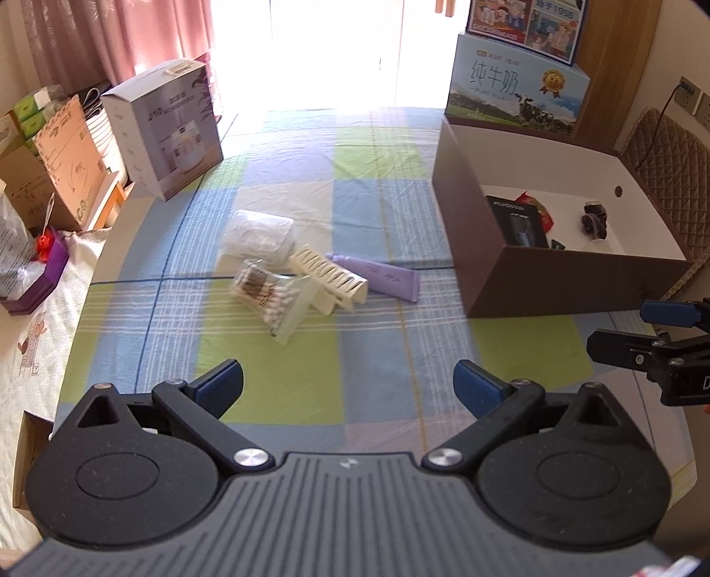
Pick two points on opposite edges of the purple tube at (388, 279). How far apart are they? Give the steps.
Physical span: about 10.1 cm
Opposite edges: (334, 263), (419, 288)
Apparent span = sqrt((419 - 334)^2 + (288 - 263)^2) = 89 px
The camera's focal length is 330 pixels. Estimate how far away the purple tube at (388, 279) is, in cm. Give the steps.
Depth = focal length * physical span / apparent span = 330 * 10.1 / 89 = 37.4 cm
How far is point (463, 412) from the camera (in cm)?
28.8
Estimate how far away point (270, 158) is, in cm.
52.7
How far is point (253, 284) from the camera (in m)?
0.343
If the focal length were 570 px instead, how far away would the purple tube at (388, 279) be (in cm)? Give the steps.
Depth = focal length * physical span / apparent span = 570 * 10.1 / 89 = 64.7 cm
